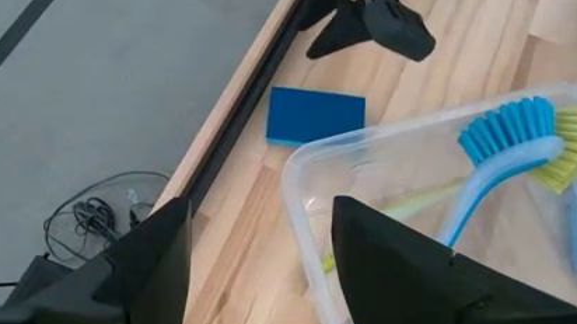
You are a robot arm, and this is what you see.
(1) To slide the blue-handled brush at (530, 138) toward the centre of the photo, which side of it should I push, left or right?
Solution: right
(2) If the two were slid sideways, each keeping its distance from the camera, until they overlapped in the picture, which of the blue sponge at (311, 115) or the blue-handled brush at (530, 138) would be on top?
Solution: the blue-handled brush
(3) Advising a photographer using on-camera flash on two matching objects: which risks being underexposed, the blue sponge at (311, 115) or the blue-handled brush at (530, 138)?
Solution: the blue sponge
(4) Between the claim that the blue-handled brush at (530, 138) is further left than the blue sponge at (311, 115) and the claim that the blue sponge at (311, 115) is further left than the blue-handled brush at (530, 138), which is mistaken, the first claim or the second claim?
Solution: the first claim
